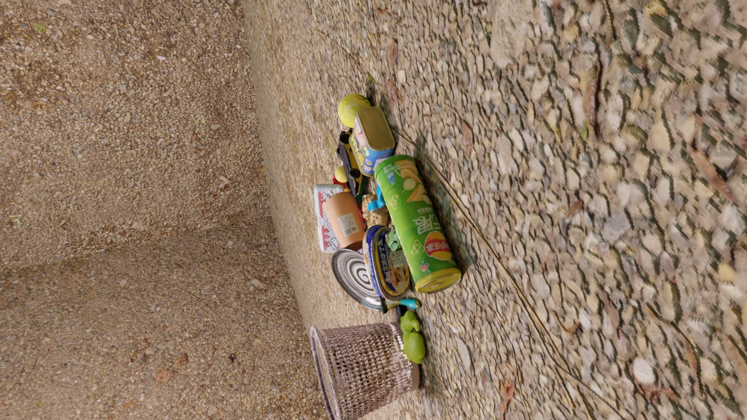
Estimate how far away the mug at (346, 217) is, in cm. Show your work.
Opposite edges: (335, 194), (357, 251)
Real size across the line of sight ≈ 13.7 cm
Size in the image = √((357 - 335)² + (251 - 194)²) = 61 px
Focal length ≈ 540 px
Depth = focal length · real size / size in the image = 540 · 13.7 / 61 = 121.3 cm
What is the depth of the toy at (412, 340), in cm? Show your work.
Opposite edges: (409, 310), (416, 363)
Real size across the line of sight ≈ 10.6 cm
Size in the image = √((416 - 409)² + (363 - 310)²) = 53 px
Depth = focal length · real size / size in the image = 540 · 10.6 / 53 = 108.0 cm
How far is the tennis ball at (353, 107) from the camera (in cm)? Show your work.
Opposite edges: (363, 96), (341, 122)
Real size across the line of sight ≈ 6.6 cm
Size in the image = √((363 - 341)² + (122 - 96)²) = 34 px
Depth = focal length · real size / size in the image = 540 · 6.6 / 34 = 104.8 cm
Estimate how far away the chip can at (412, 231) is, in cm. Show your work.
Opposite edges: (385, 159), (440, 290)
Real size across the line of sight ≈ 22.2 cm
Size in the image = √((440 - 385)² + (290 - 159)²) = 142 px
Depth = focal length · real size / size in the image = 540 · 22.2 / 142 = 84.4 cm
